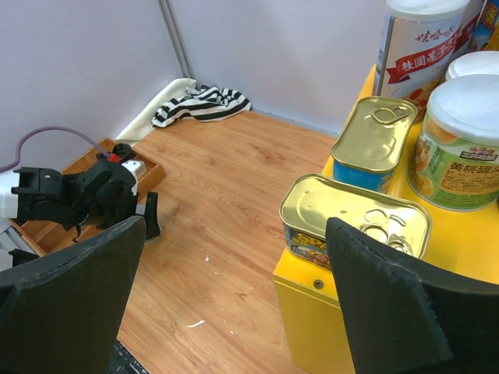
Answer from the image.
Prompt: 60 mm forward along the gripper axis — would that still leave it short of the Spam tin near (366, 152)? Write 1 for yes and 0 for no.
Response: 1

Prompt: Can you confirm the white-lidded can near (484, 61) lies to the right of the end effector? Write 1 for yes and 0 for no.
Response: 1

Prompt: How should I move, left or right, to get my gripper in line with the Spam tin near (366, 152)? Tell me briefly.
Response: Compared with the jaws, the Spam tin near (366, 152) is off to the right.

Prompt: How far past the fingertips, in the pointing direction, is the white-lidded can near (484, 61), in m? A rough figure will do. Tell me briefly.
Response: The approach depth from the fingertips to the white-lidded can near (484, 61) is about 0.18 m.

